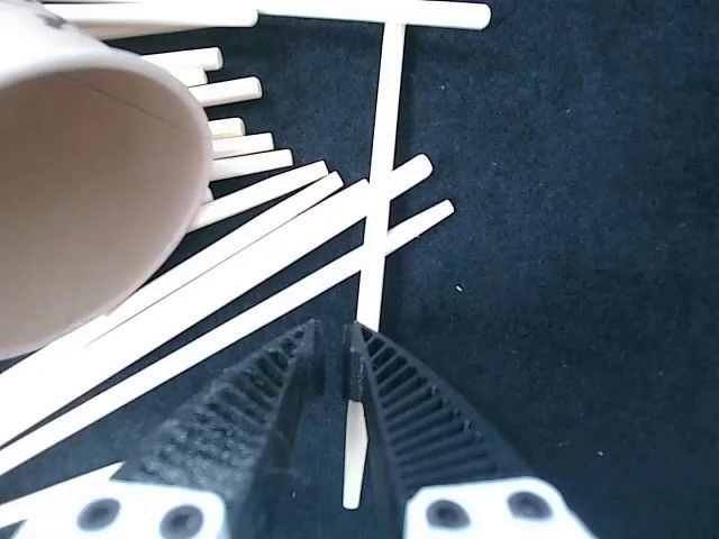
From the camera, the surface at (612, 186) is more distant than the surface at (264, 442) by 2 inches.
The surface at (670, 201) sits 5 inches from the camera.
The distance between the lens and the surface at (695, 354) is 5 inches.
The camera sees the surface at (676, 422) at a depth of 5 inches.
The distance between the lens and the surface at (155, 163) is 5 inches.
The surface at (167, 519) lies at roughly 3 inches from the camera.
